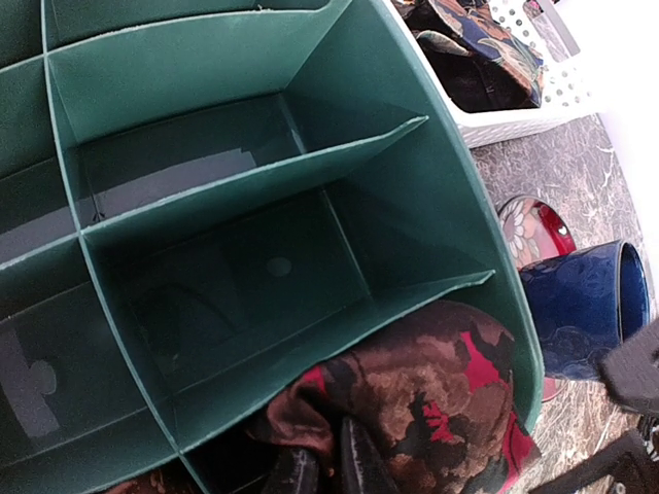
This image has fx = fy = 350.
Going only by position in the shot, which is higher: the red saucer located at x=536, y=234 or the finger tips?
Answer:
The red saucer located at x=536, y=234.
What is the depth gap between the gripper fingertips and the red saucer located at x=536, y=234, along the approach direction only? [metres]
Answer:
0.174 metres.
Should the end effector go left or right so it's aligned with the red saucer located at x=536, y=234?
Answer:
Right.
